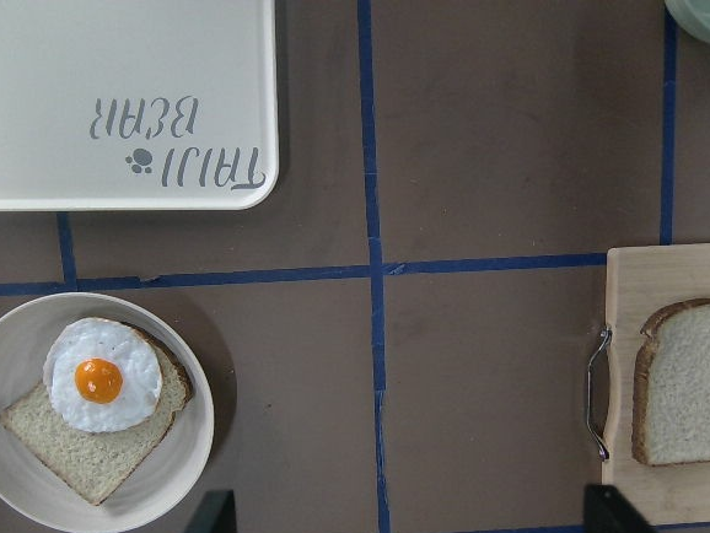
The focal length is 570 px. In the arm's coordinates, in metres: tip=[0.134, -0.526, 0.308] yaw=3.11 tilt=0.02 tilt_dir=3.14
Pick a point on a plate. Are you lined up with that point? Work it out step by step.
Plate: at (7, 359)
Where the gripper would land: (372, 330)
Offset right in the image ~ -0.293 m
Offset up in the image ~ -0.016 m
Image right, in the arm's axes = (cos(yaw), sin(yaw)) = (cos(3.11), sin(3.11)) = (-1.000, 0.032)
Image up, in the arm's axes = (-sin(yaw), cos(yaw)) = (-0.032, -1.000)
Move = offset right * image right + offset up * image up = -0.293 * (-1.000, 0.032) + (-0.016) * (-0.032, -1.000) = (0.294, 0.007) m
New position = tip + move = (0.134, -0.526) + (0.294, 0.007) = (0.428, -0.519) m
Length of the move = sqrt(0.294**2 + 0.007**2) = 0.294 m
Lined up (within 0.02 m)? 0.294 >= 0.02, so no
